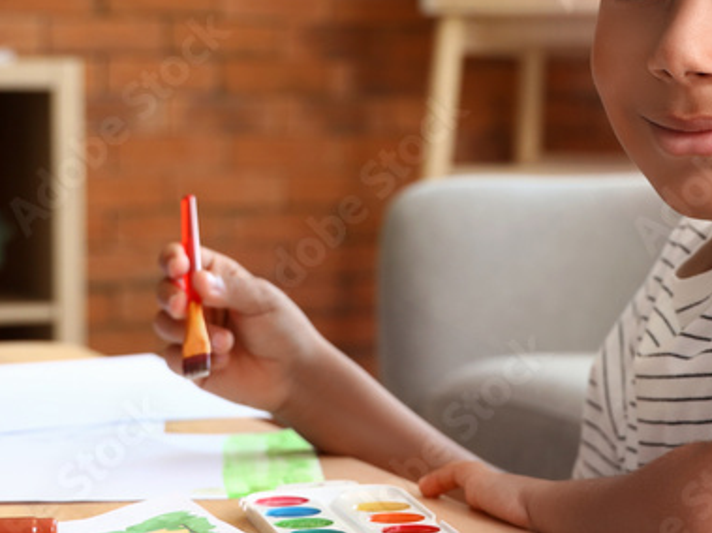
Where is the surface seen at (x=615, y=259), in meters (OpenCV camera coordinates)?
(0.30, -0.01, 1.95)

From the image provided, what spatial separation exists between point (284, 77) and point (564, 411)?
207 centimetres

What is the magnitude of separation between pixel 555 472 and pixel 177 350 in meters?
0.72

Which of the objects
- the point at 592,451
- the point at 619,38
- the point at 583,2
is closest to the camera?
the point at 619,38

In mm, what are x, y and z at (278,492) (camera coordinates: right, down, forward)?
(-35, 105, 792)

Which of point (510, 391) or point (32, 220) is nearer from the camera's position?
point (510, 391)

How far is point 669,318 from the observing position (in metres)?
0.91

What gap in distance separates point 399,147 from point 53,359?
230 centimetres

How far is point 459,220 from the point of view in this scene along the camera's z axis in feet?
6.19

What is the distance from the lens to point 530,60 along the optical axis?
11.9ft

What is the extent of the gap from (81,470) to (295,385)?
14 centimetres

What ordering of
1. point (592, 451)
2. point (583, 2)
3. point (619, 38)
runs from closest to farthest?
point (619, 38) < point (592, 451) < point (583, 2)

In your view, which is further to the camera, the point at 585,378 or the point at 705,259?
the point at 585,378

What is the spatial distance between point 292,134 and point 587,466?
2569 millimetres

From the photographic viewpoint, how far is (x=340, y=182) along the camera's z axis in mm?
3583

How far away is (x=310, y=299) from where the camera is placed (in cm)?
353

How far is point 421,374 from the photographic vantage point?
189 centimetres

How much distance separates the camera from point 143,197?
3428mm

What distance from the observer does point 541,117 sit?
375 cm

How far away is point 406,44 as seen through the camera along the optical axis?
361 cm

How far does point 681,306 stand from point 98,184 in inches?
102

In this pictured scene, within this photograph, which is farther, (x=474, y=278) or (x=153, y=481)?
(x=474, y=278)

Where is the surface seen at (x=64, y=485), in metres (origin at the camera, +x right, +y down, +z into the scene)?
(-0.14, 0.11, 0.86)
